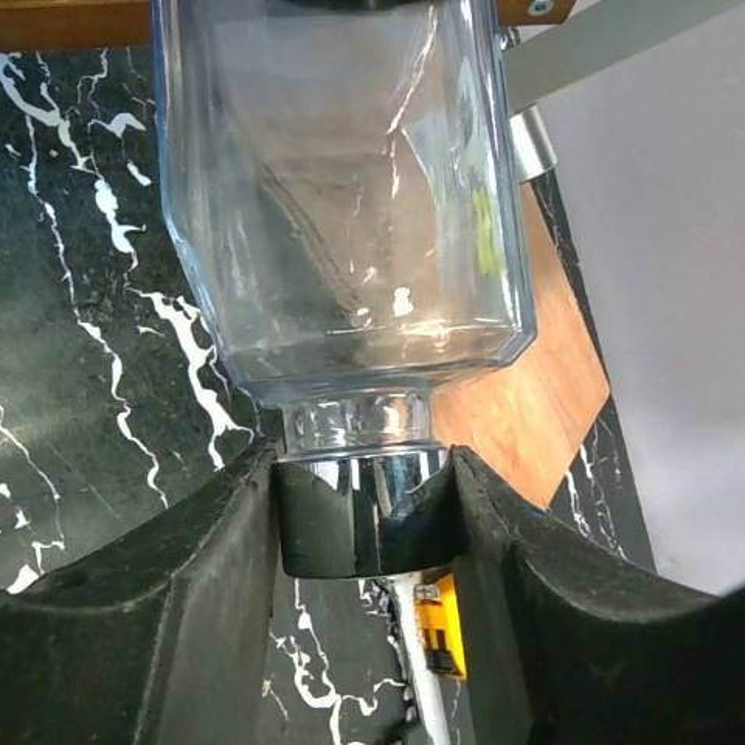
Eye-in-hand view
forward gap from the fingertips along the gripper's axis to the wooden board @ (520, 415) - 18 cm.
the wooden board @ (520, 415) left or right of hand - Right.
